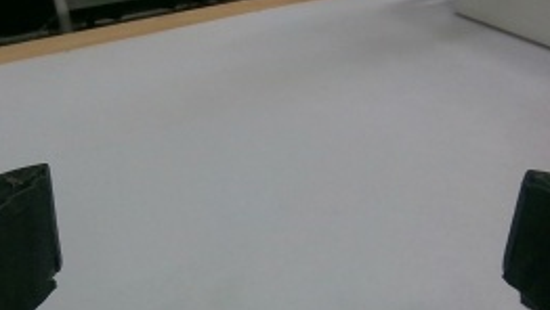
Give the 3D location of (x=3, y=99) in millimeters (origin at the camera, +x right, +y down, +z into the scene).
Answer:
(-198, -41, 319)

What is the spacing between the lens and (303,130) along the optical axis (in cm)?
30.0

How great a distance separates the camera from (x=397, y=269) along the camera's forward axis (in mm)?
209

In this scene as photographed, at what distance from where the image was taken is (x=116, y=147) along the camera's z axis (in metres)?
0.275

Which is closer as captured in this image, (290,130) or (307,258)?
(307,258)

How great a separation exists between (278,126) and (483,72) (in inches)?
7.35

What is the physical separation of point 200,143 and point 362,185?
101mm

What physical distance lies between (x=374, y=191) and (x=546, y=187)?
0.562 feet

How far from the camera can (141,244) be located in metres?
0.213

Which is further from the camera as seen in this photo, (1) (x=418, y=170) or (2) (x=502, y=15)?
(2) (x=502, y=15)

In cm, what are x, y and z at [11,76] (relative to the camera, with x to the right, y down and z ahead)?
(-21.0, -6.3, 34.8)

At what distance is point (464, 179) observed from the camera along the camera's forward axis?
266mm

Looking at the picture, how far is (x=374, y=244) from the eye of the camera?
22.1 centimetres

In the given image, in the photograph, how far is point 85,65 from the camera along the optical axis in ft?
1.211

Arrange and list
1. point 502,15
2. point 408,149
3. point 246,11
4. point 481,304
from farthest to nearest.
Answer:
point 246,11
point 502,15
point 408,149
point 481,304

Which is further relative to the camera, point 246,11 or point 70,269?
point 246,11

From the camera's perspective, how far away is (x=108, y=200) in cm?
23.7

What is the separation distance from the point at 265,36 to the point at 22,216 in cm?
37.8

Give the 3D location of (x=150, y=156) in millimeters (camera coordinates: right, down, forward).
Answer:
(-75, 1, 270)

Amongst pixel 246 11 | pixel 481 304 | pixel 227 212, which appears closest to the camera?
pixel 481 304

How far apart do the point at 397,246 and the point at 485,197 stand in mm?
66

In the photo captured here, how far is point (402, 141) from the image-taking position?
0.293 meters
